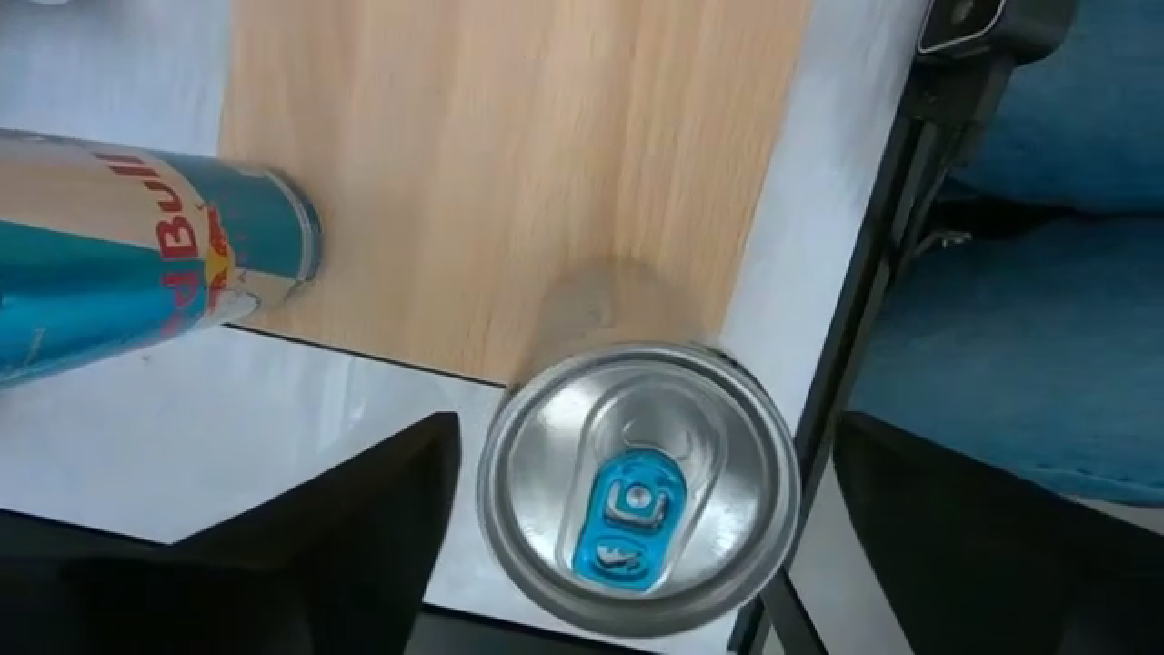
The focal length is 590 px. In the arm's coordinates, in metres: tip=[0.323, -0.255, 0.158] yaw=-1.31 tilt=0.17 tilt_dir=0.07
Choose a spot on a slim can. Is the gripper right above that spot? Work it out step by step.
Slim can: at (159, 242)
Spot straight below the gripper: (641, 435)
Error right in the picture: about -0.107 m
Error up in the picture: about 0.035 m
Picture right, in the arm's axes = (cos(yaw), sin(yaw)) = (cos(-1.31), sin(-1.31)) = (0.258, -0.966)
Picture up, in the arm's axes = (-sin(yaw), cos(yaw)) = (0.966, 0.258)
Move = error right * picture right + error up * picture up = -0.107 * (0.258, -0.966) + 0.035 * (0.966, 0.258) = (0.006, 0.112) m
New position = tip + move = (0.323, -0.255) + (0.006, 0.112) = (0.329, -0.143) m
Length of the move = sqrt(0.006^2 + 0.112^2) = 0.112 m
Lined up (within 0.02 m)? 0.112 >= 0.02, so no
